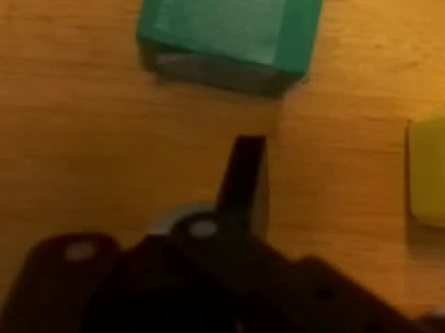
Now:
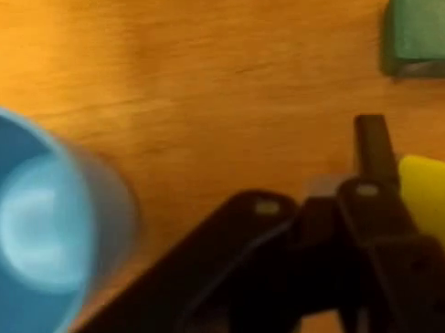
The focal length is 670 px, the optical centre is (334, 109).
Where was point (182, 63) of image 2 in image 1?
out of view
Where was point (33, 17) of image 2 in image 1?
out of view
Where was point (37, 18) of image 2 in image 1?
out of view
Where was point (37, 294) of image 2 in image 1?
out of view
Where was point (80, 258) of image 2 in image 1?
out of view
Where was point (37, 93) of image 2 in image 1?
out of view
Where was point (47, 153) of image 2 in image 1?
out of view
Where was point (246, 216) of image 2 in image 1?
on the gripper
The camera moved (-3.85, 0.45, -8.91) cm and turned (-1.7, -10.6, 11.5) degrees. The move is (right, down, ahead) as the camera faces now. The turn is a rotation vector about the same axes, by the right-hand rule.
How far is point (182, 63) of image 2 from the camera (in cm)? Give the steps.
In image 1: out of view, so can't triangulate
Estimated depth ≈ 27.2 cm
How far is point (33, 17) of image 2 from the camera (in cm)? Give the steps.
In image 1: out of view, so can't triangulate
Estimated depth ≈ 27.2 cm
